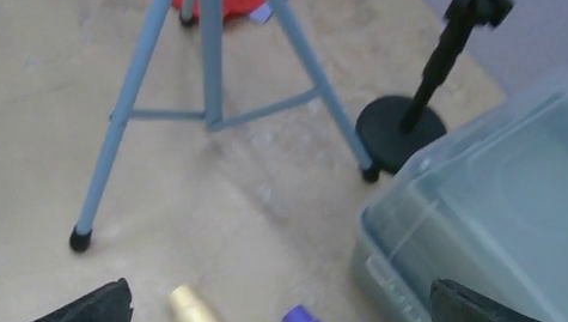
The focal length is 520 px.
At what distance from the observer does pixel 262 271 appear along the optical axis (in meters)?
0.515

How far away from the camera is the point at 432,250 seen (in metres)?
0.364

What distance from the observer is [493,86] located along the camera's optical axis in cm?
66.9

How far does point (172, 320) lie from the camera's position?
482 mm

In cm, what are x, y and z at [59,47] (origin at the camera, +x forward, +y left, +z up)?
(63.2, 27.3, 13.8)

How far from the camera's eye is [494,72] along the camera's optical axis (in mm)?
672

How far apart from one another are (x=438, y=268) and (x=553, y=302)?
0.263 ft

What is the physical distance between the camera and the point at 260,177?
1.866 ft

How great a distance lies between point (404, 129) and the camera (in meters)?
0.593

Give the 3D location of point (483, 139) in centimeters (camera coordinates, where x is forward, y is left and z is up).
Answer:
(36.4, -14.1, 1.5)

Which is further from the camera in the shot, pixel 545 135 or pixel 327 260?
pixel 327 260

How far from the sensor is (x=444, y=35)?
469mm

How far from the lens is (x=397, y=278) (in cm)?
40.4

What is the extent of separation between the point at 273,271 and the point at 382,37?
35.7 cm

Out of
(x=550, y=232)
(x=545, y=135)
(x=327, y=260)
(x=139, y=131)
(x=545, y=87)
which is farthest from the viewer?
(x=139, y=131)

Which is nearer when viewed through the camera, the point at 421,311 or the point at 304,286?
the point at 421,311

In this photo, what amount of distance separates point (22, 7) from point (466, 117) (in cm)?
57.6

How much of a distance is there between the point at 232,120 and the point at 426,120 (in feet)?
0.755

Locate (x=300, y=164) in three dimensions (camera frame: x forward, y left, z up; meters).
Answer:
(0.582, -0.019, -0.004)

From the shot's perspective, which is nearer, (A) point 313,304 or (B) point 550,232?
(B) point 550,232

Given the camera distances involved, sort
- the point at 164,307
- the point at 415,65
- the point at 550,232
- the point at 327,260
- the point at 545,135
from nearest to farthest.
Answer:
1. the point at 550,232
2. the point at 545,135
3. the point at 164,307
4. the point at 327,260
5. the point at 415,65

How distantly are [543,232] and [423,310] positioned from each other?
0.110m

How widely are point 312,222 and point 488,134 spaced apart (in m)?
0.229
